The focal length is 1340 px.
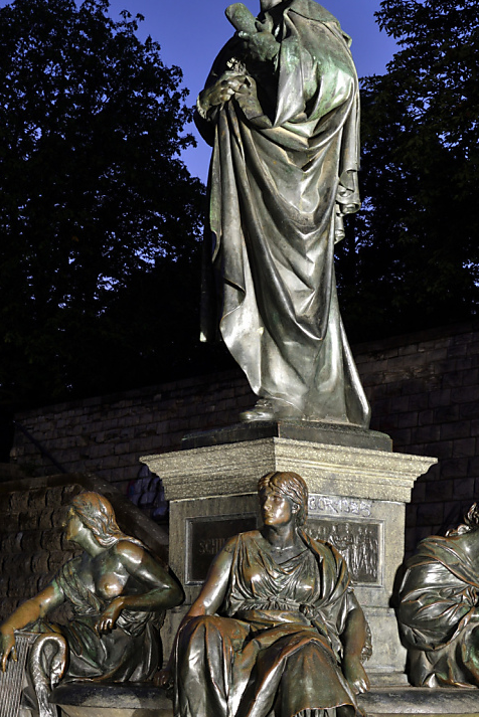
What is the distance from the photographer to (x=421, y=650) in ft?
19.3

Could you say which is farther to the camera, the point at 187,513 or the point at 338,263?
the point at 338,263

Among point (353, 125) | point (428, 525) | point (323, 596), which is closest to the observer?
point (323, 596)

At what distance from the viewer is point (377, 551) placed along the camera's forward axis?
5971mm

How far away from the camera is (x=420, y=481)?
1584cm

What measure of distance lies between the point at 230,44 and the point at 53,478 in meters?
10.7

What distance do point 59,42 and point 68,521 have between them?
76.3ft

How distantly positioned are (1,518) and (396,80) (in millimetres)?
8330

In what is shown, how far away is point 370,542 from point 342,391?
732 mm

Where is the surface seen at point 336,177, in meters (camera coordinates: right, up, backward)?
(0.46, 0.85, -6.30)

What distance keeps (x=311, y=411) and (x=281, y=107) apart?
1.40 m

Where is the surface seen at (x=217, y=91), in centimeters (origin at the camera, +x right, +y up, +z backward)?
(-10, 125, -627)

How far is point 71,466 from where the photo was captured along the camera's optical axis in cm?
2222

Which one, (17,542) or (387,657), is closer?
(387,657)

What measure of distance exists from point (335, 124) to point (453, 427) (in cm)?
995

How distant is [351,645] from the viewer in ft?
17.4

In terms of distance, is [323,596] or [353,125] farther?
[353,125]

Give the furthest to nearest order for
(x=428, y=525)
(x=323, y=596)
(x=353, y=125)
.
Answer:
(x=428, y=525) > (x=353, y=125) > (x=323, y=596)

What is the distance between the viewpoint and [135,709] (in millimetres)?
5446

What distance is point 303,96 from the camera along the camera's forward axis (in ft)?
20.2

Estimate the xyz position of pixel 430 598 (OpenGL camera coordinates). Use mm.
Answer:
(843, -1063, -5883)

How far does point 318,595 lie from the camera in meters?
5.34

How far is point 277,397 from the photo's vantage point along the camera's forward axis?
20.0 feet
